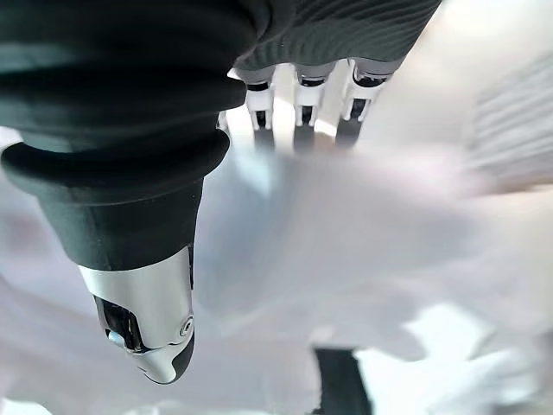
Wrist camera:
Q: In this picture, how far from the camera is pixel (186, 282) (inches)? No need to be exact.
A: 4 in from the camera.
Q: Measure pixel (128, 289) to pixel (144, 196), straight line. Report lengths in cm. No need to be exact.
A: Straight line: 4 cm.
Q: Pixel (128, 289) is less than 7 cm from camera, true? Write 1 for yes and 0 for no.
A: 0
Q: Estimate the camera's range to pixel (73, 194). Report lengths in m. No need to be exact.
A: I'd say 0.06 m.
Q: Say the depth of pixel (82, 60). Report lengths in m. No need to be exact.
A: It's 0.05 m away.
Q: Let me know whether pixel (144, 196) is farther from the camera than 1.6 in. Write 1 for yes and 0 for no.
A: 1
